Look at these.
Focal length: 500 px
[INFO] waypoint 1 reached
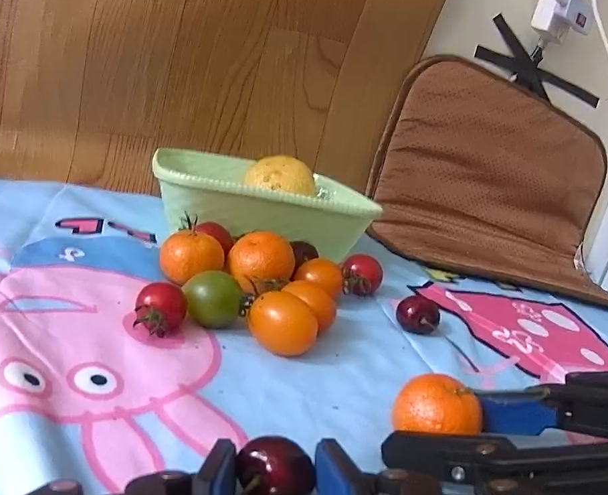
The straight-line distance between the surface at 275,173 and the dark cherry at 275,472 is 0.336 meters.
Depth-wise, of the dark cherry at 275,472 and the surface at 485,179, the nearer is the dark cherry at 275,472.
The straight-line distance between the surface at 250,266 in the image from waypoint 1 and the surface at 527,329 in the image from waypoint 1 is 0.232 meters.
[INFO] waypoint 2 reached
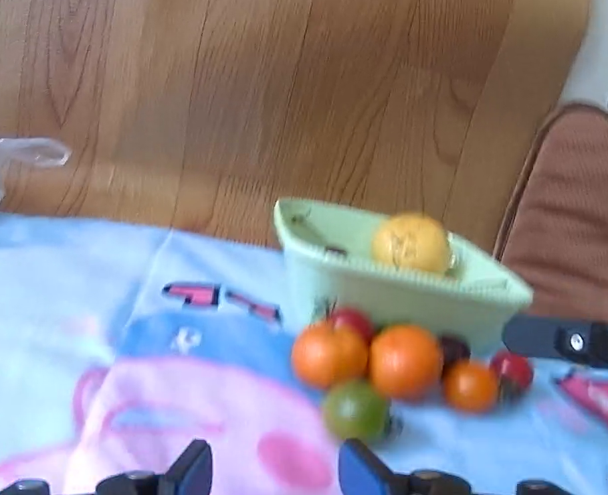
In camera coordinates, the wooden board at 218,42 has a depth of 0.420 meters.
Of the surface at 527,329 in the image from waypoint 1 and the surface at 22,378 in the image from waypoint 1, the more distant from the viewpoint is the surface at 527,329 in the image from waypoint 1.
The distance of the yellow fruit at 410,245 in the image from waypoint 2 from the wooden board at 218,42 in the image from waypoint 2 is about 0.245 meters.
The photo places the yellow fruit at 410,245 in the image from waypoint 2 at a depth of 0.388 meters.
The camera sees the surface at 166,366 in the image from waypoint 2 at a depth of 0.232 meters.
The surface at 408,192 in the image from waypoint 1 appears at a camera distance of 0.585 meters.
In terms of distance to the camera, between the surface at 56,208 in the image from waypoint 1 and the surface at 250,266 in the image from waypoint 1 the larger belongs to the surface at 56,208 in the image from waypoint 1.
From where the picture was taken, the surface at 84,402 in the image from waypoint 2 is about 0.191 meters away.
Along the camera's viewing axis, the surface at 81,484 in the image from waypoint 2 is 0.148 meters out.
